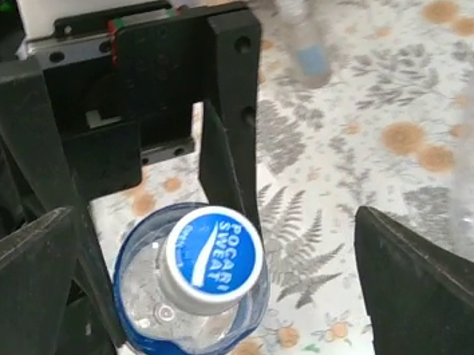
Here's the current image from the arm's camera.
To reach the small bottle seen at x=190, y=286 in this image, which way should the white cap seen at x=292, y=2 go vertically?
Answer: down
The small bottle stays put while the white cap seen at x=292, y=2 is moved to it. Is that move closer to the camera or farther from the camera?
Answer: closer
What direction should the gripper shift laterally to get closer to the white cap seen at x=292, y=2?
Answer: right
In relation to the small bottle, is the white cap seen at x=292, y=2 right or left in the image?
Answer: right
